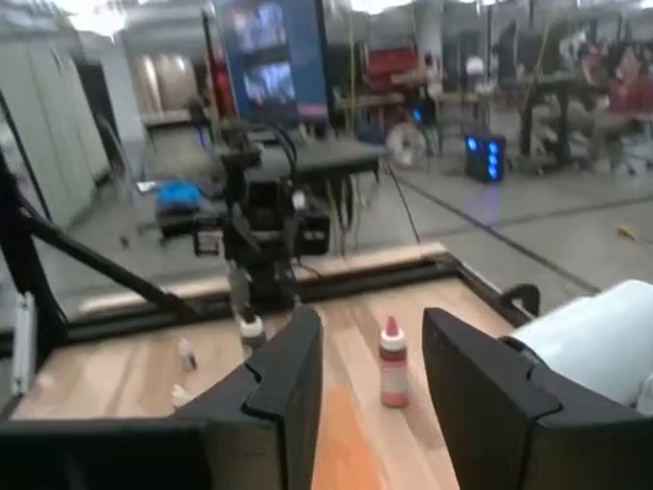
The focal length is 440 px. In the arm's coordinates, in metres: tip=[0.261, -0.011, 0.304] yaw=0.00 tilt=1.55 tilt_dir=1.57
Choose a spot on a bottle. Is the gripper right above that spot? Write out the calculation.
Bottle: at (393, 345)
Going straight down, the gripper lands: below the picture
Offset right in the picture ≈ 0.052 m
Offset up in the picture ≈ 0.339 m
Picture right, in the arm's axes = (cos(yaw), sin(yaw)) = (cos(0.00), sin(0.00)) = (1.000, 0.000)
Picture up, in the arm's axes = (-sin(yaw), cos(yaw)) = (0.000, 1.000)
Move = offset right × picture right + offset up × picture up = 0.052 × (1.000, 0.000) + 0.339 × (0.000, 1.000) = (0.052, 0.339) m
New position = tip + move = (0.261, -0.011) + (0.052, 0.339) = (0.313, 0.328) m
Distance to move = √(0.052² + 0.339²) = 0.343 m
Lined up (within 0.02 m)? 0.343 ≥ 0.02, so no
